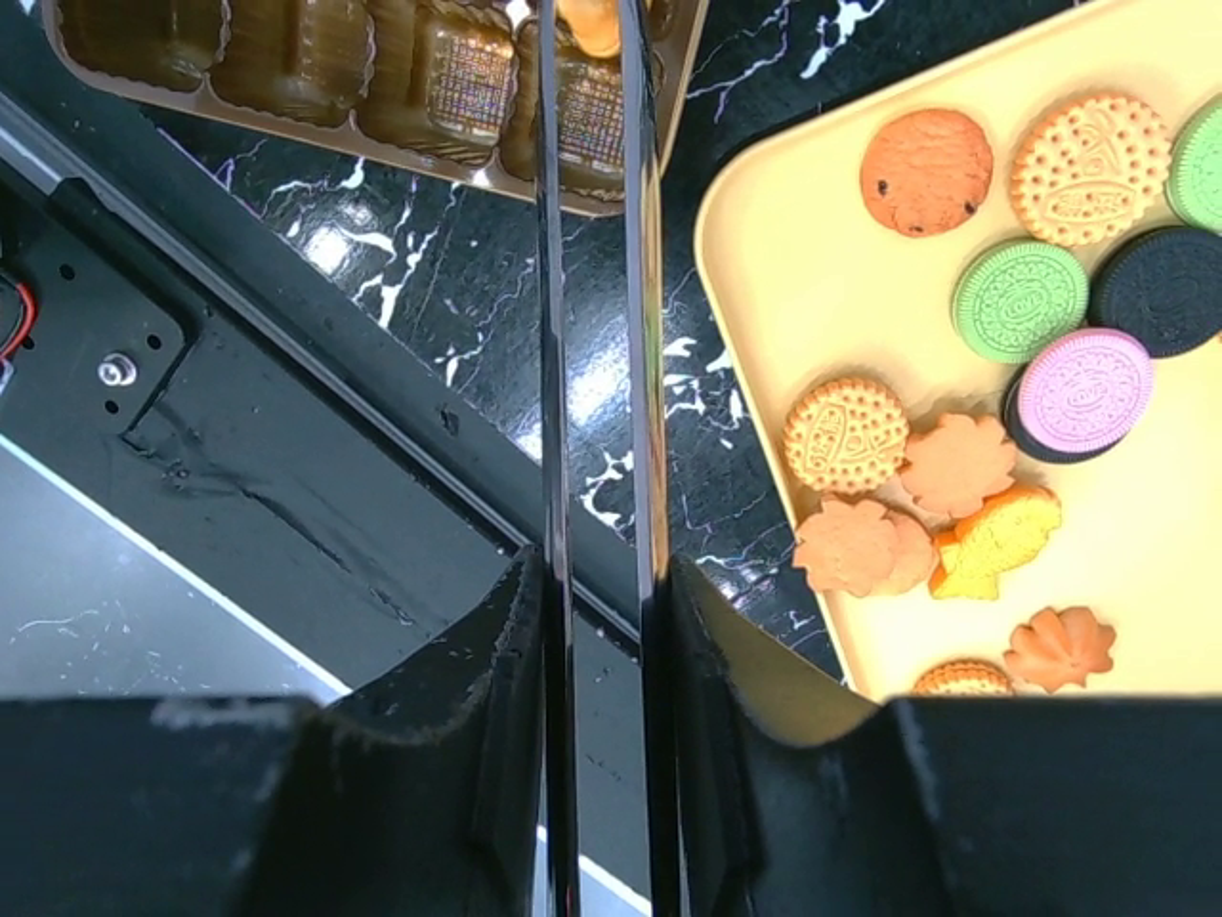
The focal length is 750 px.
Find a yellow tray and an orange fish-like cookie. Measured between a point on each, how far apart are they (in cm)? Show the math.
Yellow tray: pixel (821, 295), depth ~ 27.6 cm
Orange fish-like cookie: pixel (1007, 533), depth ~ 29.2 cm
Difference across the image ~ 11.9 cm
Depth difference = 29.2 - 27.6 = 1.6 cm
Distance = sqrt(difference across the image**2 + depth difference**2) = sqrt(11.9**2 + 1.6**2) = 12.0 cm
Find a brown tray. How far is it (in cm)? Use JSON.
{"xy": [409, 85], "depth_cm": 24.4}
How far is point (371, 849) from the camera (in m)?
0.048
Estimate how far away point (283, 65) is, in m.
0.242
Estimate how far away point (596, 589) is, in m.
0.357
